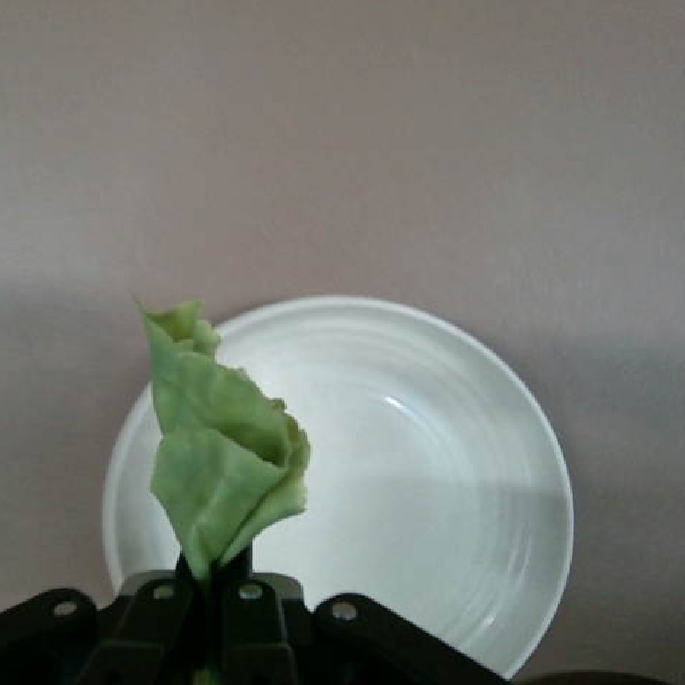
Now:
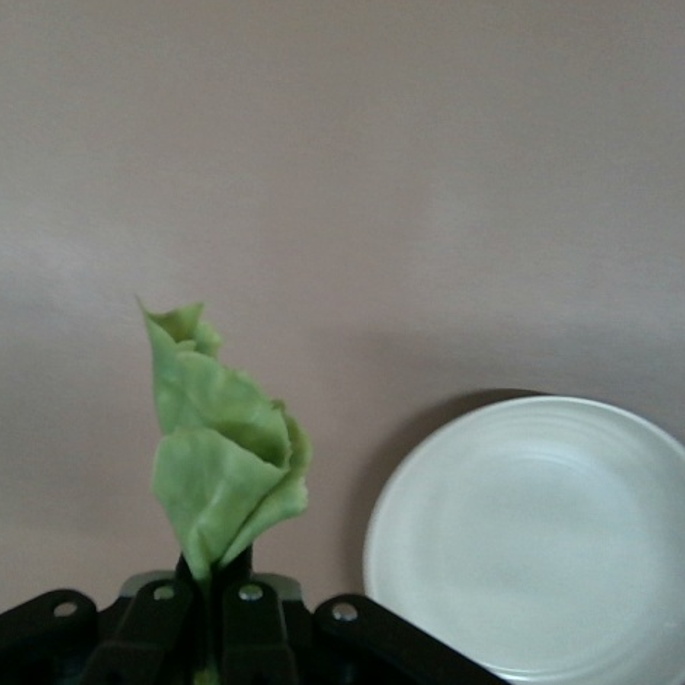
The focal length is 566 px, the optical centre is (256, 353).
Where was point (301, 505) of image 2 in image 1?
moved
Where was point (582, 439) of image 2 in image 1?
[393, 365]
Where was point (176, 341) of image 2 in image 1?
moved
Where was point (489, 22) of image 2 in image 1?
out of view
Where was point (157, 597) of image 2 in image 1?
on the gripper
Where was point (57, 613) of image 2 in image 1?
on the gripper
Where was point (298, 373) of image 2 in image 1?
[33, 286]
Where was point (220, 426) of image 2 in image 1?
moved
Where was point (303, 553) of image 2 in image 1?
[50, 524]
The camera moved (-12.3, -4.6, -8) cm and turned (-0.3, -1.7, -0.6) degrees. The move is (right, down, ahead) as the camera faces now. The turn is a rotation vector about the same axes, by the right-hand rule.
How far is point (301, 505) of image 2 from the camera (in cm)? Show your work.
Match in image 1: it moved, so can't triangulate
Depth by eye: about 13.2 cm
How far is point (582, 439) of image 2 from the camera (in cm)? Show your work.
Match in image 1: (393, 365)
Lens distortion: small
Corrected for the turn = (393, 365) rotated by (0.3, 1.7, 0.6) degrees = (411, 364)
Shift in x = 411 - 582 = -171 px
Pixels from centre = 411 - 256 = 155 px
Depth = (focal length * move right - pixels from centre * move ahead) / shift = (566 * (-12.3) - 155 * (-8)) / (-171) = (-6961.8 - (-1240)) / (-171) = -5721.8 / (-171) = 33.5 cm
